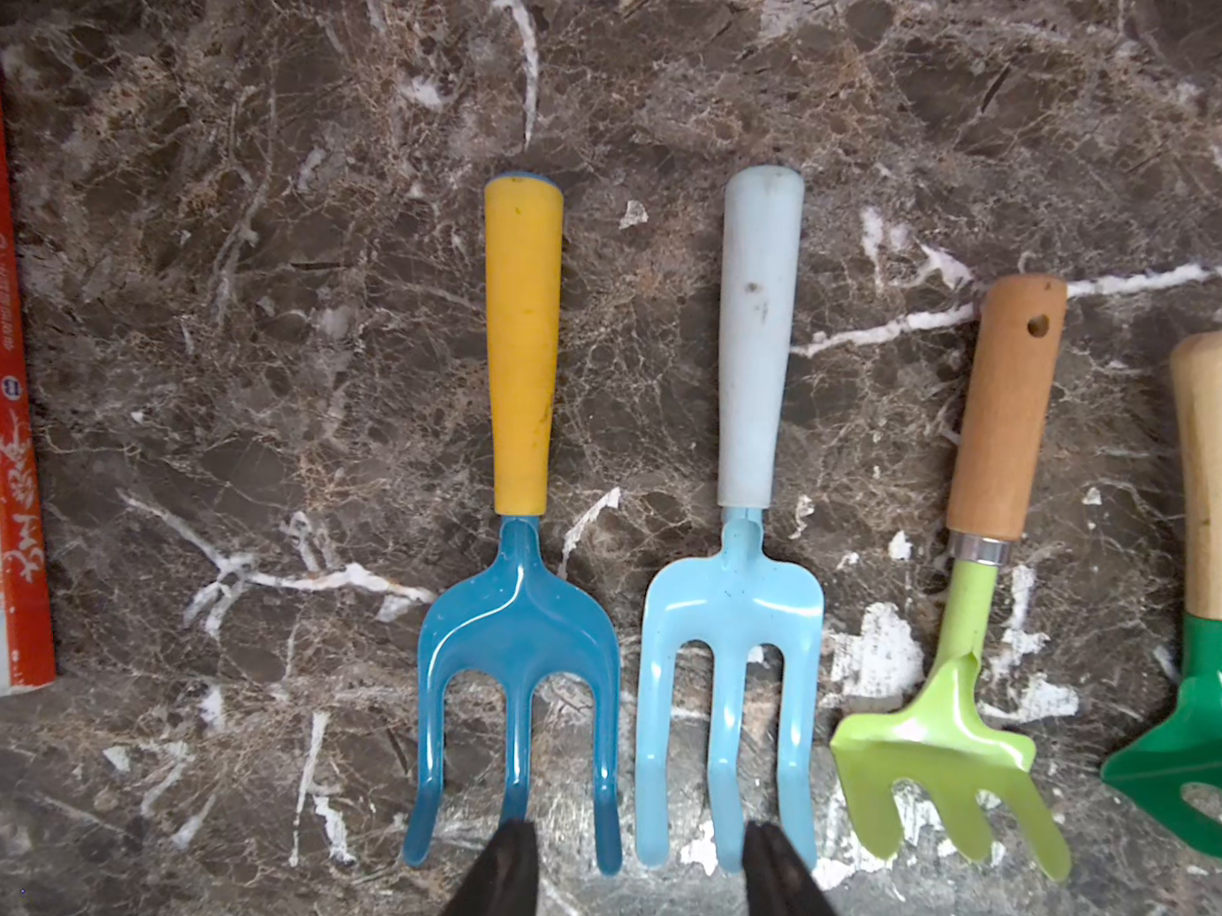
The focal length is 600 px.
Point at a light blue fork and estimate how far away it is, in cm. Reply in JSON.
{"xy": [737, 602], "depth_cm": 20.5}
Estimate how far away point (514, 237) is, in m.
0.186
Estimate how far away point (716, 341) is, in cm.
21.1
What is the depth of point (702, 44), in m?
0.207
